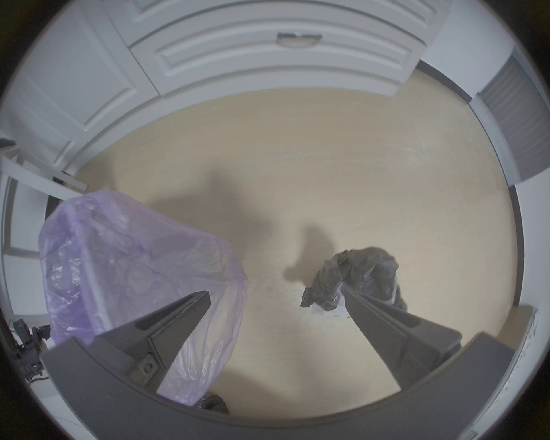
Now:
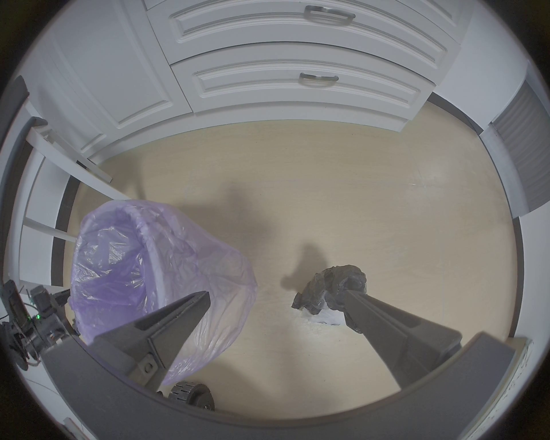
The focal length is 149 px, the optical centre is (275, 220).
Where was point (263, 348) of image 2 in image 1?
[273, 351]
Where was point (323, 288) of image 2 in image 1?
[339, 281]
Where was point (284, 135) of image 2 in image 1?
[266, 105]
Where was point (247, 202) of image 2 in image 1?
[232, 185]
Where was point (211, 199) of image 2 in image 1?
[189, 188]
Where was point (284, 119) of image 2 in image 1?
[264, 89]
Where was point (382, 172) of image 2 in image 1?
[381, 138]
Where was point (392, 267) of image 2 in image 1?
[404, 242]
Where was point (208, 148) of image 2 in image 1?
[182, 132]
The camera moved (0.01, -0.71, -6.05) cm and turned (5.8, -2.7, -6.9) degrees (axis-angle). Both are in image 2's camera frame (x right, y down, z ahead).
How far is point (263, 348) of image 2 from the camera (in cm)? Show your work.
Match in image 1: (273, 351)
Lens distortion: too large to triangulate
Depth by eye ≈ 27.7 cm
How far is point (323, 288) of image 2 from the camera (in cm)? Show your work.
Match in image 1: (339, 281)
Lens distortion: too large to triangulate
Depth by eye ≈ 21.2 cm
